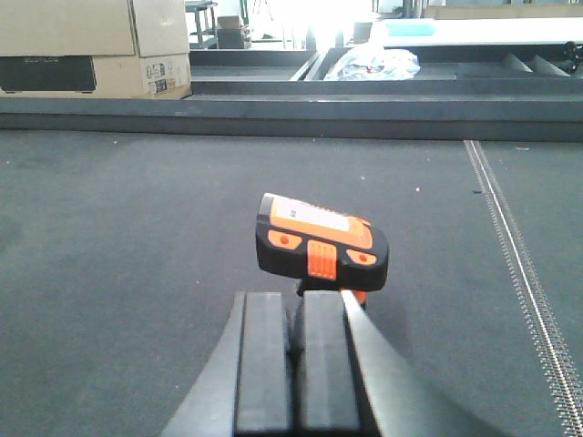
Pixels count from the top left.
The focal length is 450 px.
Length of the straight line joining the spot at pixel column 571, row 370 and the spot at pixel column 21, row 79 (centimetres)? Roughly is fine. roughly 115 cm
Tell me how far it is between the spot at pixel column 302, row 218 and the spot at pixel column 362, row 104. I need it in centimetres. Roughly is fine. roughly 60 cm
depth of the spot at pixel column 302, row 218
I need it in centimetres. Roughly is fine. roughly 33 cm
The spot at pixel column 55, row 85 and the spot at pixel column 514, row 287: which is further from the camera? the spot at pixel column 55, row 85
The spot at pixel column 362, row 104 is how far from the camera (centimetres)? Roughly is fine. roughly 87 cm
Compute the depth difference, the spot at pixel column 571, row 370 minus the spot at pixel column 416, row 404. I need it in centimetres. Roughly is fine. roughly 33 cm
The spot at pixel column 416, row 404 and the spot at pixel column 514, row 287: distance (centimetres)? Roughly is fine. roughly 50 cm
How far from the camera would you say the spot at pixel column 21, row 79 is (centimetres)? Roughly is fine. roughly 103 cm
